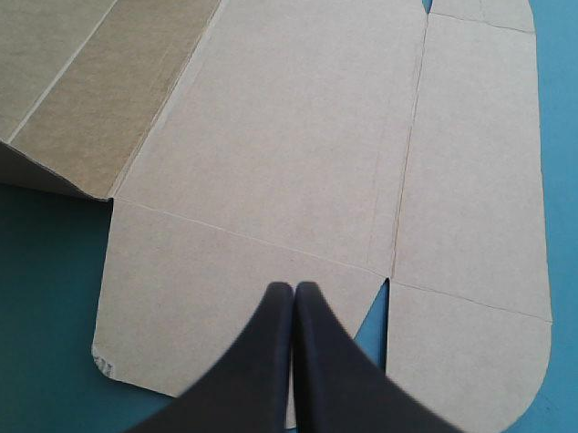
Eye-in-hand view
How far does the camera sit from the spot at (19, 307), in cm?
It's about 26.5 centimeters away.
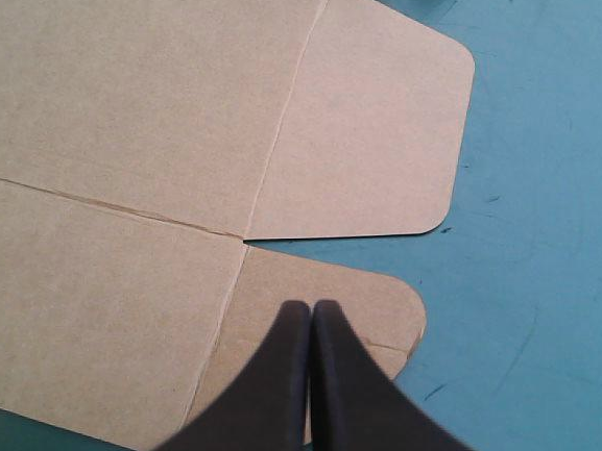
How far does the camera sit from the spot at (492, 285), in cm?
It's about 25.0 centimeters away.
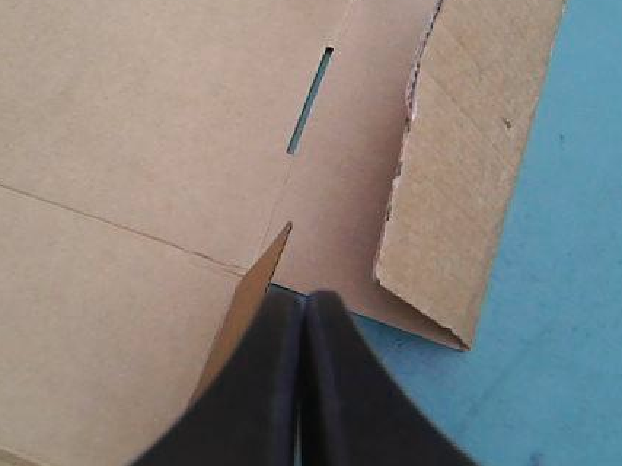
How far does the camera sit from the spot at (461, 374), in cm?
It's about 32.0 centimeters away.
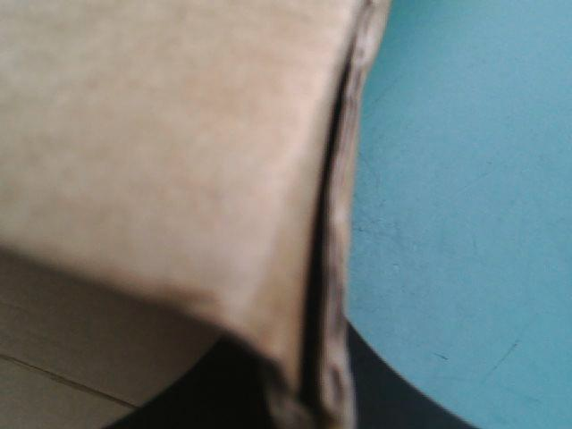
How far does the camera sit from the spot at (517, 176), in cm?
It's about 26.2 centimeters away.
